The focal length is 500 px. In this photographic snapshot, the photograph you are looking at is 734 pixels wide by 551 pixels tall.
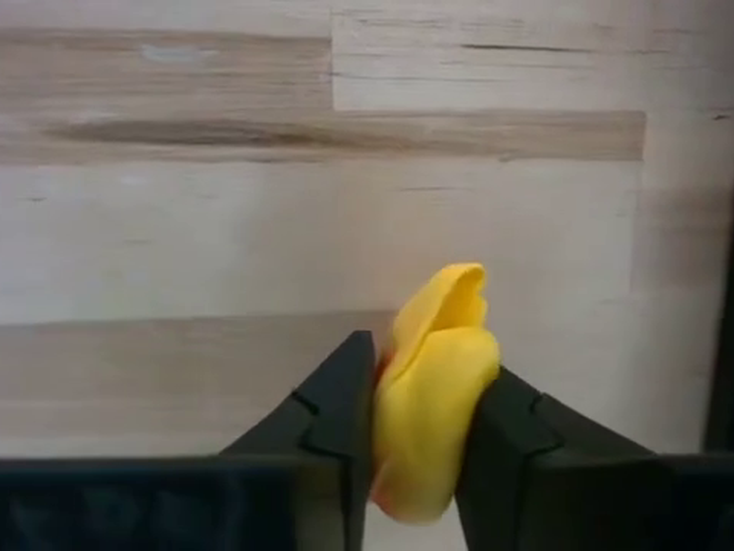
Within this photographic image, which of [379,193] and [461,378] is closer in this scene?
[461,378]

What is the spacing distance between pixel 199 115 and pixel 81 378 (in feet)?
0.212

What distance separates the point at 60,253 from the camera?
0.348 ft

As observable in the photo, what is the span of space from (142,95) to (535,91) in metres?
0.083

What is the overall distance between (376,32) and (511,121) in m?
0.035

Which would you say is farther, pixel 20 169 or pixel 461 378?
pixel 20 169

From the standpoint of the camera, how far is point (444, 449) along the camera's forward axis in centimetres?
8.1

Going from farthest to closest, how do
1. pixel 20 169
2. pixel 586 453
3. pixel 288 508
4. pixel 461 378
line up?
1. pixel 20 169
2. pixel 461 378
3. pixel 586 453
4. pixel 288 508

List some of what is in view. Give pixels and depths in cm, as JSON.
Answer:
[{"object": "yellow bloom", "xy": [433, 381], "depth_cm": 8.1}]

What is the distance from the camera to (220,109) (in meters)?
0.102

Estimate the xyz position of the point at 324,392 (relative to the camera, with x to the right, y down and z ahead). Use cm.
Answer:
(-0.6, 1.8, 7.5)

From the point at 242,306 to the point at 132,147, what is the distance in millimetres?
41

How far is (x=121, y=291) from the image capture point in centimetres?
10.9

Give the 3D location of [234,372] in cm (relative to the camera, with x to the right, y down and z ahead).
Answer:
(-3.0, 2.2, 11.5)

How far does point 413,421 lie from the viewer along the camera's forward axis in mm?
81

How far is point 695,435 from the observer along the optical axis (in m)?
0.132

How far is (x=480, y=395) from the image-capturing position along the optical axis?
0.077m

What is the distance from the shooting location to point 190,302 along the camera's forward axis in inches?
4.38
